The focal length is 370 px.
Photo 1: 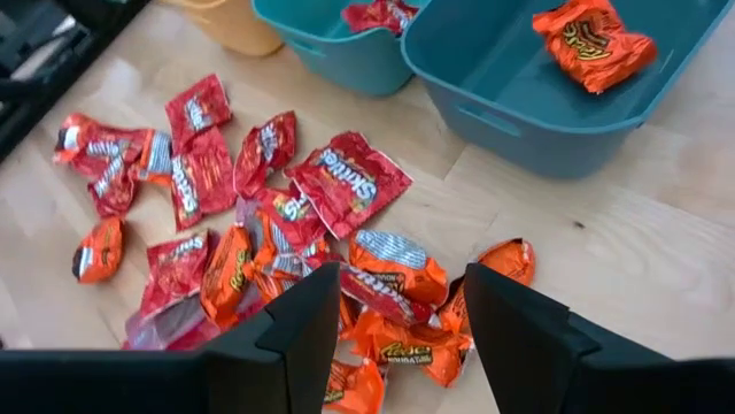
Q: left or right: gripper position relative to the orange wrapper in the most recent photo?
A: left
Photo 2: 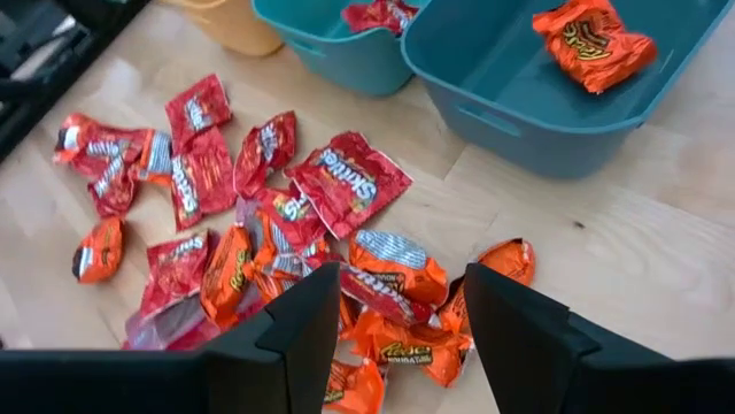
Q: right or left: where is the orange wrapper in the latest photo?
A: right
